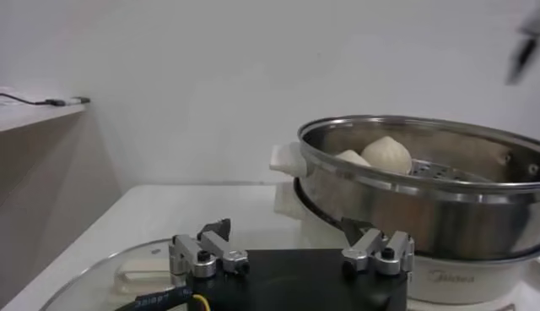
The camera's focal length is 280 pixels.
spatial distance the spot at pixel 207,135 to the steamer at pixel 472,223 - 576 mm
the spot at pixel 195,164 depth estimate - 712 mm
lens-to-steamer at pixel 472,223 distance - 224 mm
